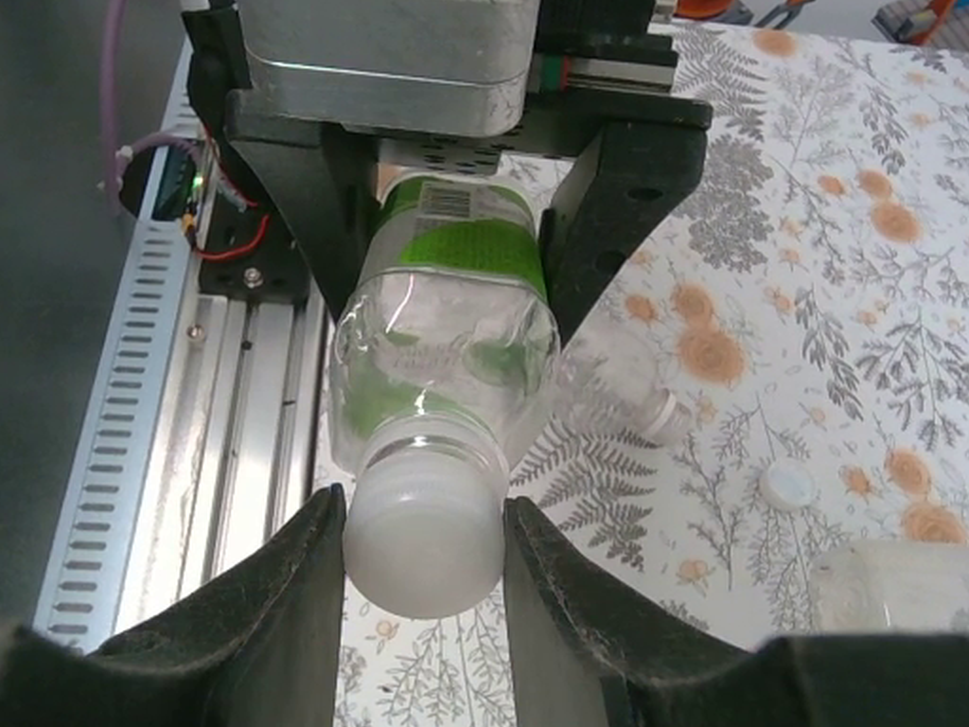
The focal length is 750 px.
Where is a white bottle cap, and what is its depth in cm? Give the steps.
Position in the image: (422, 542)
Opposite edges: (422, 443), (422, 618)
Span in pixels = 618 - 443 = 175 px
True span ≈ 3.6 cm
Distance from the camera = focal length × true span / span in pixels = 750 × 3.6 / 175 = 15.4 cm
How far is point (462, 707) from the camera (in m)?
0.378
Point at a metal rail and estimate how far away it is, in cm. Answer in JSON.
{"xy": [207, 440], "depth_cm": 43.2}
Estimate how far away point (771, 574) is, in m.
0.429
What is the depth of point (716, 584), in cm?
42.3
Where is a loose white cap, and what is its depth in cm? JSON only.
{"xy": [790, 489], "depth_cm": 44.7}
